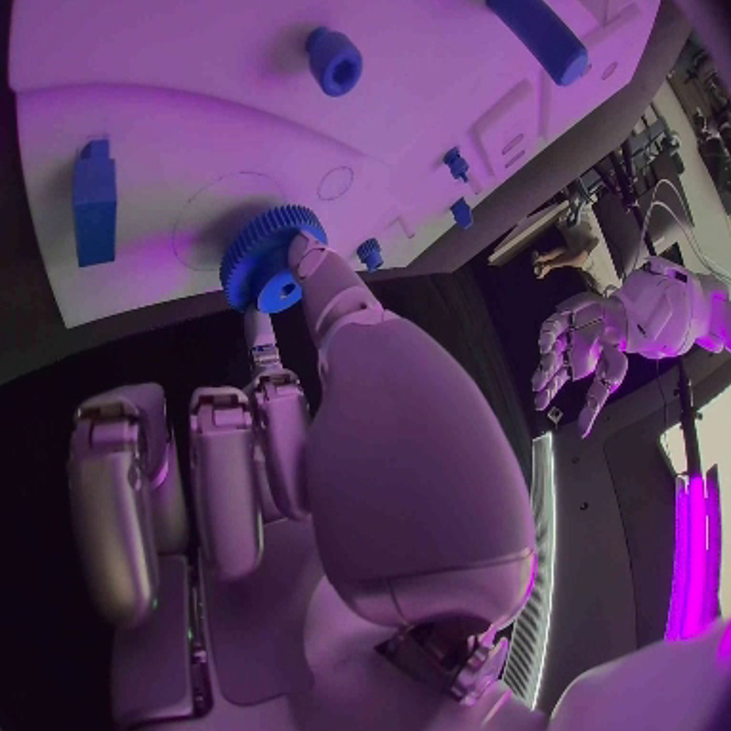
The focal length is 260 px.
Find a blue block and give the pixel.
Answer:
(92, 199)

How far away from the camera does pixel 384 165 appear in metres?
0.138

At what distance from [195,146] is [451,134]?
152mm

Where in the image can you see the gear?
[270, 256]

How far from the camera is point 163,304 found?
0.415ft

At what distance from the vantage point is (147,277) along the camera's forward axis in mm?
98

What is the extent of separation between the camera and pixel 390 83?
3.37 inches

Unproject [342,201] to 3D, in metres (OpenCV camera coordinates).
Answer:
(-0.013, -0.083, 0.150)

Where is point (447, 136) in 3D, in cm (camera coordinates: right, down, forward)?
(5.8, -12.0, 14.2)

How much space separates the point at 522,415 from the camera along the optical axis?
226.0cm

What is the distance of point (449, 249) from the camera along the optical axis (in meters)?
0.460

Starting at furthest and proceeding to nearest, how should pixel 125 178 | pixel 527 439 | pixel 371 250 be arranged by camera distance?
pixel 527 439, pixel 371 250, pixel 125 178

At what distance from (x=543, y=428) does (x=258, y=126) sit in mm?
2904

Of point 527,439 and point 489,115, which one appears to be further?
point 527,439

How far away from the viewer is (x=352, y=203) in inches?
6.19

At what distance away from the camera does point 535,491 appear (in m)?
1.817

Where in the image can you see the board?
[167, 20]

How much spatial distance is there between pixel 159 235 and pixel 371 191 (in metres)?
0.128

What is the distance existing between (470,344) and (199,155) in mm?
1615

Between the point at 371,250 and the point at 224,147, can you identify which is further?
the point at 371,250
